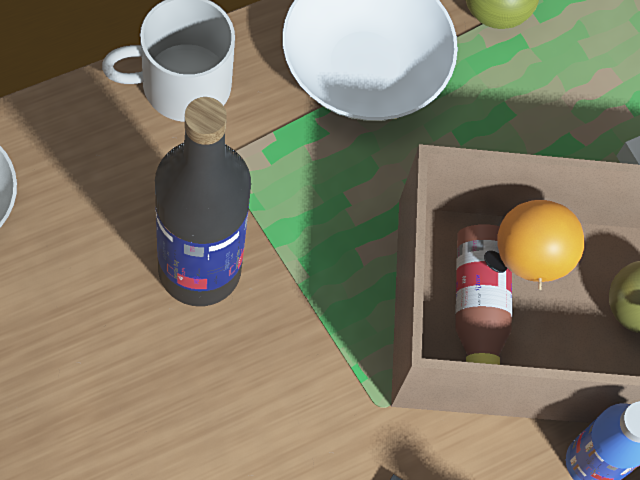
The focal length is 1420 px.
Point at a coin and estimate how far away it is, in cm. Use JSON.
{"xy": [494, 261], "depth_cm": 124.9}
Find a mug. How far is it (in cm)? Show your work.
Position in the image: (180, 50)
Edge pixels: (150, 102), (215, 5)
Size in the image = √((215 − 150)² + (102 − 5)²) = 117 px
Real size ≈ 11.2 cm
Distance from the camera = focal length × real size ÷ size in the image = 1420 × 11.2 ÷ 117 = 135.9 cm
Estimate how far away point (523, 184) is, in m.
1.263
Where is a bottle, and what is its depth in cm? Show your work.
Position in the image: (481, 296)
Edge pixels: (456, 294), (511, 294)
Size in the image = 511 − 456 = 55 px
Real size ≈ 4.8 cm
Distance from the camera = focal length × real size ÷ size in the image = 1420 × 4.8 ÷ 55 = 123.9 cm
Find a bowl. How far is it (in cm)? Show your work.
Position in the image: (370, 54)
Edge pixels: (286, 60), (455, 60)
Size in the image = 455 − 286 = 169 px
Real size ≈ 16.1 cm
Distance from the camera = focal length × real size ÷ size in the image = 1420 × 16.1 ÷ 169 = 135.3 cm
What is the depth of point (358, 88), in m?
1.366
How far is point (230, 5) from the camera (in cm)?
223.6
